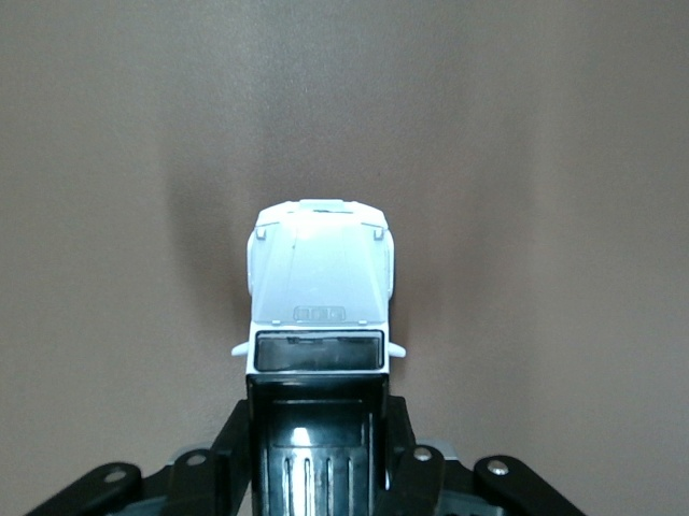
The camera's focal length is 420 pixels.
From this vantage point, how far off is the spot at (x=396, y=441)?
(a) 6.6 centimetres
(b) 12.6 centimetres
b
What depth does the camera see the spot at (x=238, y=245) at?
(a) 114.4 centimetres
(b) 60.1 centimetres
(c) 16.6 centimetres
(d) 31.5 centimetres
c
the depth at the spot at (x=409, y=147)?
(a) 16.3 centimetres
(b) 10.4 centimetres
a
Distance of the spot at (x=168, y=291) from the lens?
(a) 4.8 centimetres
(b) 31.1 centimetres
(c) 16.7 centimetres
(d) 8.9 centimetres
c
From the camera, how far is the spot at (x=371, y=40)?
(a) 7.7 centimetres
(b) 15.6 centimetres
b
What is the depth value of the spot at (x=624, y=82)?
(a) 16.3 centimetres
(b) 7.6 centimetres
a
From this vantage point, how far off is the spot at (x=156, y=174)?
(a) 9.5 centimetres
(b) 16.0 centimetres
b
